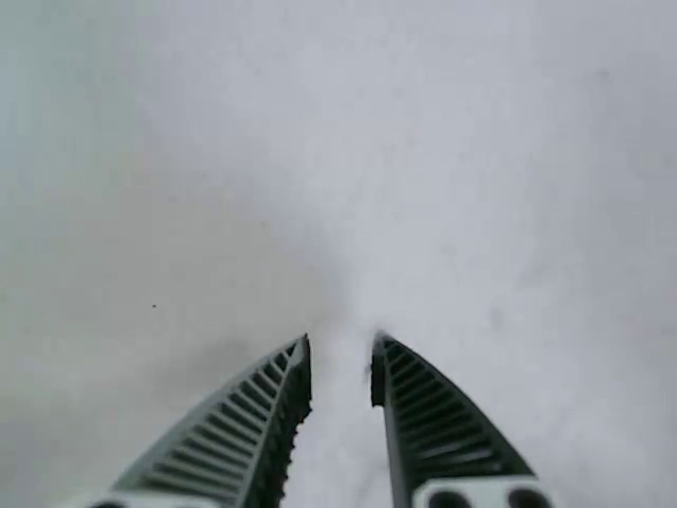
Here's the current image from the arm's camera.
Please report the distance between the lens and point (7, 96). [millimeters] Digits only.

151

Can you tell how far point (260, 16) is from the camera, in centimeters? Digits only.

15.9

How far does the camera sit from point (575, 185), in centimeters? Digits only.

16.1

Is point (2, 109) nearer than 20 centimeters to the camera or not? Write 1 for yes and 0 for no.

1

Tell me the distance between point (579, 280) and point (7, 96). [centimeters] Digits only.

19.3

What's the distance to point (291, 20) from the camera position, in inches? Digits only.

6.3

